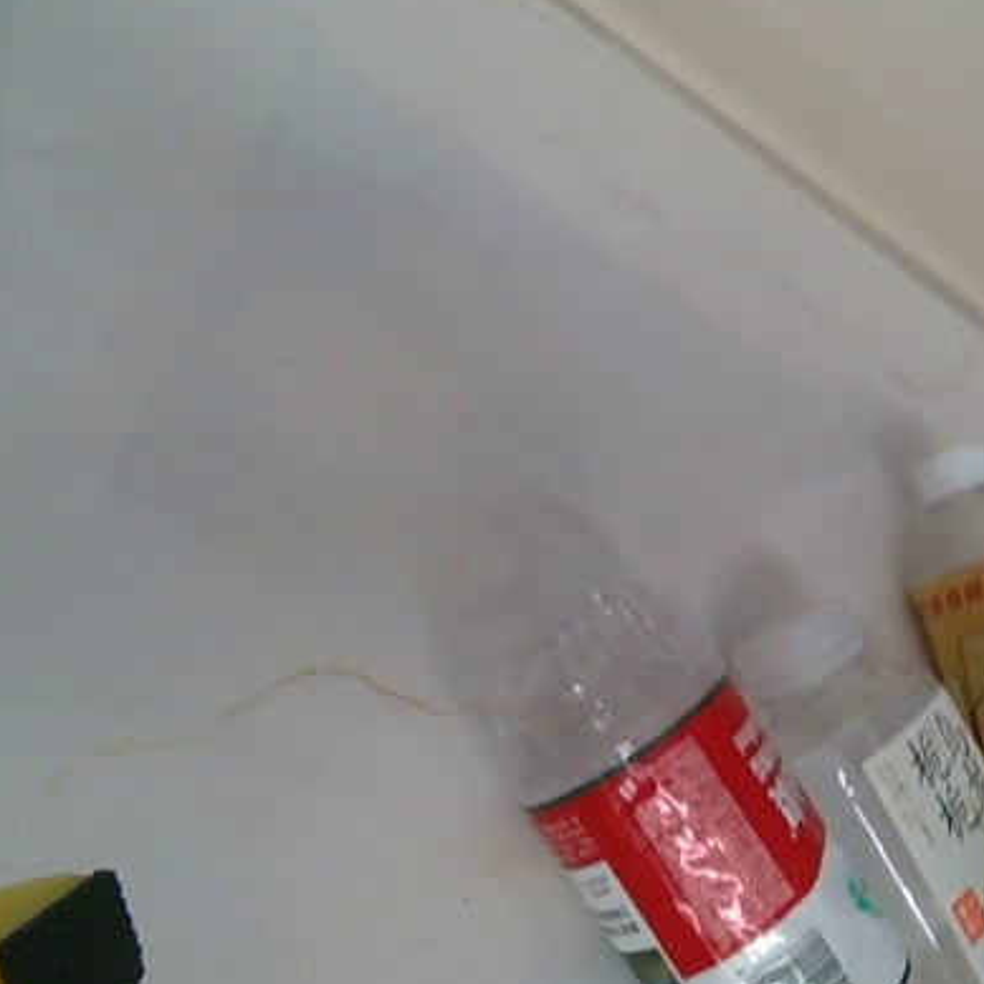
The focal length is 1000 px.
If a tool sweeps the fine hairline crack at (x=246, y=701) rightward in the camera image, does the fine hairline crack at (x=246, y=701) get closer to the white-labelled bottle at (x=927, y=858)? Answer: Yes
In OpenGL-style texture coordinates with v = 0 at the bottom of the image, which has the smaller v, the white-labelled bottle at (x=927, y=858) or the fine hairline crack at (x=246, y=701)? Answer: The white-labelled bottle
A point one quarter of the way from the white-labelled bottle at (x=927, y=858) toward the fine hairline crack at (x=246, y=701) lies on which side of the white-labelled bottle at (x=927, y=858), left or right? Answer: Left
